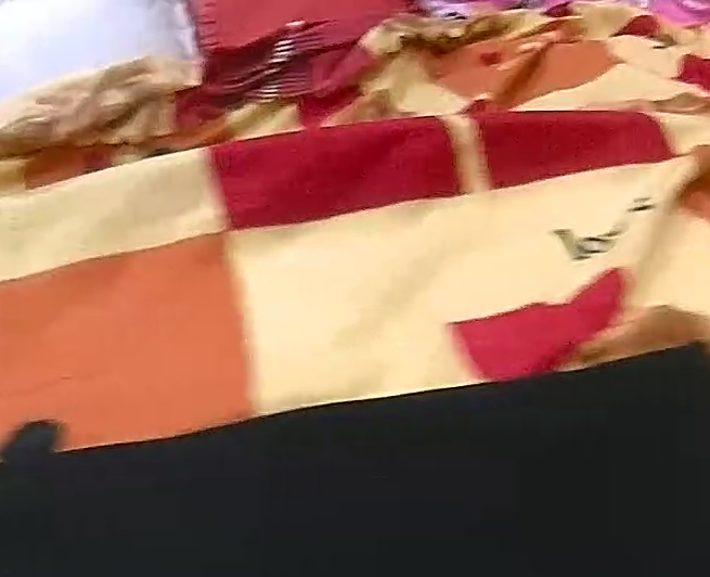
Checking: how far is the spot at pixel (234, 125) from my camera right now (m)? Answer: 0.785
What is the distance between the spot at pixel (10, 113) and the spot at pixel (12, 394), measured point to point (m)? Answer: 0.608
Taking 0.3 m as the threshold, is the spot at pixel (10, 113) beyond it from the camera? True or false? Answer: true
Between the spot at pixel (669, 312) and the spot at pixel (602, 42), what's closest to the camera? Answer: spot at pixel (669, 312)
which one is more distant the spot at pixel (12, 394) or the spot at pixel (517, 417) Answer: spot at pixel (12, 394)
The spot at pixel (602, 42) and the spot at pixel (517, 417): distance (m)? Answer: 0.691
